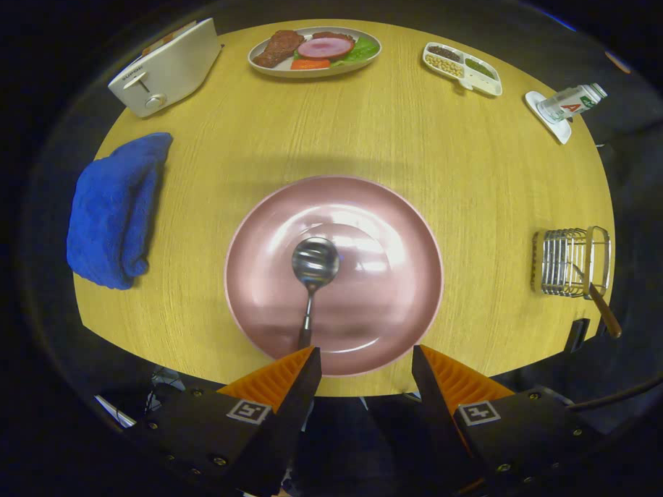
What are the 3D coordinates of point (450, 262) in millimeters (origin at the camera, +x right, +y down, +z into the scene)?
(133, 18, 242)

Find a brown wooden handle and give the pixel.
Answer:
[605,310]

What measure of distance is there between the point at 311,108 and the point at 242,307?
27.5 centimetres

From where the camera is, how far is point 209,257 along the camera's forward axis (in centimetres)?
23.1

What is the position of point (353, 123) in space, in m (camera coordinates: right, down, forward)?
(0.020, -0.175, 0.252)

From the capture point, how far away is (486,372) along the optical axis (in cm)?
23.7

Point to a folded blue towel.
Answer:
(113, 210)

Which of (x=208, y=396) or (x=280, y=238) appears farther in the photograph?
(x=280, y=238)

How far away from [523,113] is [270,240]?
1.689 ft

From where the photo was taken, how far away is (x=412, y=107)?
0.258 metres

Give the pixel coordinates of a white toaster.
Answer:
[167,67]

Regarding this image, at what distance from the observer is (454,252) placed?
0.243 metres

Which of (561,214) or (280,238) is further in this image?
(561,214)

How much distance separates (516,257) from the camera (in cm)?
24.5

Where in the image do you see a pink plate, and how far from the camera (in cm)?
(397,227), 22.9 cm

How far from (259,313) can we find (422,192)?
22.9cm

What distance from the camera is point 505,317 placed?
0.241 meters

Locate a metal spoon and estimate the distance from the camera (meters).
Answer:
[314,267], 0.217 meters

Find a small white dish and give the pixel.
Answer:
(564, 133)

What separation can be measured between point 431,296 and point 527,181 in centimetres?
26.4

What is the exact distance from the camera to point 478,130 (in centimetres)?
25.9

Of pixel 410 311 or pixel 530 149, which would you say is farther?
pixel 530 149

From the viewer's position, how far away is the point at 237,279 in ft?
0.698
